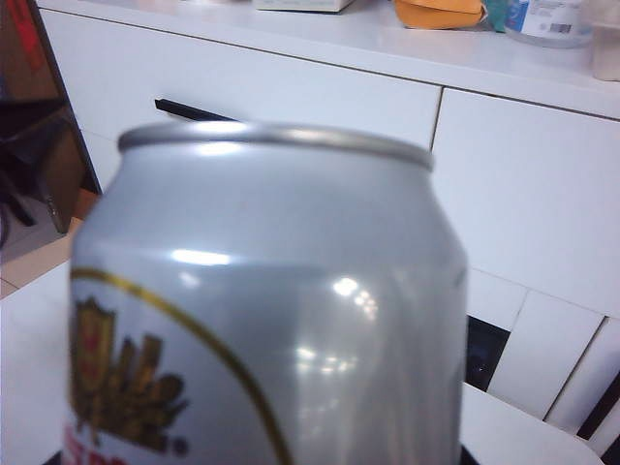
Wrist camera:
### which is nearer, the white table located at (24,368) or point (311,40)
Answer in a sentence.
In this photo, of the white table located at (24,368) and point (311,40), the one closer to the camera is point (311,40).

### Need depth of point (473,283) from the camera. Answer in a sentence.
Seen from the camera, point (473,283) lies at a depth of 495 millimetres.

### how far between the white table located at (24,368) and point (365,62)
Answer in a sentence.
The real-world distance between the white table located at (24,368) and point (365,62) is approximately 512 millimetres.

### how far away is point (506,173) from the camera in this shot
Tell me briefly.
Along the camera's viewing axis, point (506,173) is 409 millimetres out.

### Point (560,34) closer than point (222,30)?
Yep.

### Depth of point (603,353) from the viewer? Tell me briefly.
The depth of point (603,353) is 455 millimetres.

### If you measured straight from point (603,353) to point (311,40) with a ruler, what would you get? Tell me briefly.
Going straight from point (603,353) to point (311,40) covers 437 millimetres.

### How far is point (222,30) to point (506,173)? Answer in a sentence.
The segment joining point (222,30) and point (506,173) has a length of 341 millimetres.

